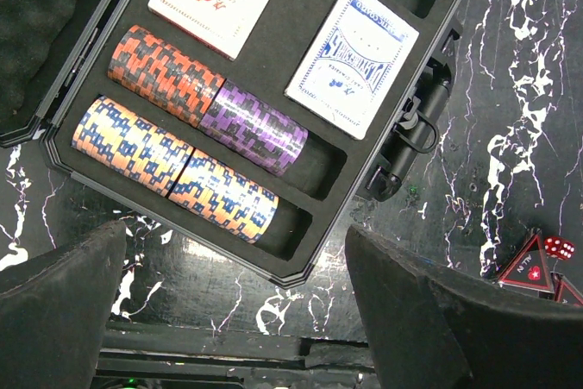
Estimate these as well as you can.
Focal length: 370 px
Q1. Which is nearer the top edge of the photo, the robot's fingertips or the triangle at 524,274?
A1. the robot's fingertips

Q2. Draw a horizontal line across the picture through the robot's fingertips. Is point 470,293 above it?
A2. no

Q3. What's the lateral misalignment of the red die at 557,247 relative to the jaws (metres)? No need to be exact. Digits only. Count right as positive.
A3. +0.32

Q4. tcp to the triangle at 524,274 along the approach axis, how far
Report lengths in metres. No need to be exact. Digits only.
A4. 0.08

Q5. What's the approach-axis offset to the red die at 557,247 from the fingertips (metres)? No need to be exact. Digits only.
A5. 0.11

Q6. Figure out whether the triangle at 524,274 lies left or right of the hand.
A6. right

